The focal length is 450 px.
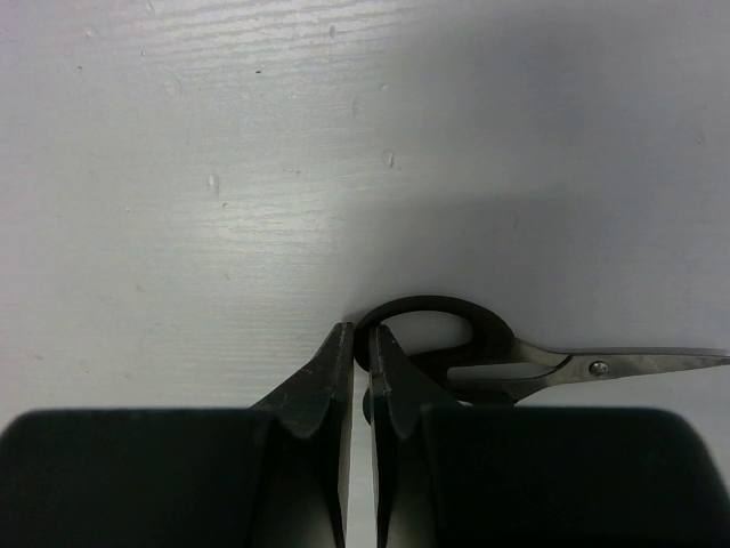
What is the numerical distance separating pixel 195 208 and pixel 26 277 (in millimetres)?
72

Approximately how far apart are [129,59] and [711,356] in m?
0.193

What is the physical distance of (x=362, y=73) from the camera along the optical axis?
11.7 centimetres

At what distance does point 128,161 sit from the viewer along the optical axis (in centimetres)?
13.4

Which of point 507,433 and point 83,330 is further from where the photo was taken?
point 83,330

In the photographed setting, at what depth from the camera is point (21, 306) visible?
0.161 metres

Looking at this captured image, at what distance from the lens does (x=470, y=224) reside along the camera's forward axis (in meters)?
0.131

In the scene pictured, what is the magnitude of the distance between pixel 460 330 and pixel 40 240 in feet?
0.465

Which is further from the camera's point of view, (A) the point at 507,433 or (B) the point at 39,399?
(B) the point at 39,399

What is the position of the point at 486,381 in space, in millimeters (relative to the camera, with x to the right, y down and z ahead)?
(42, 37, 150)

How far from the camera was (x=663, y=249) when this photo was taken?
0.418 feet

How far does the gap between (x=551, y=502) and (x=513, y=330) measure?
0.119 m

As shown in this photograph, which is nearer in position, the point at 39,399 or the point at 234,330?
the point at 234,330

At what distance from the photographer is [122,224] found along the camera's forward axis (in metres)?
0.143

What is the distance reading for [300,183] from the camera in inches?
5.16

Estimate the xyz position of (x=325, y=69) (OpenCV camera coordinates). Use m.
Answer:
(-0.009, -0.053, 0.118)

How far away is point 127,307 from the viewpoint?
156mm
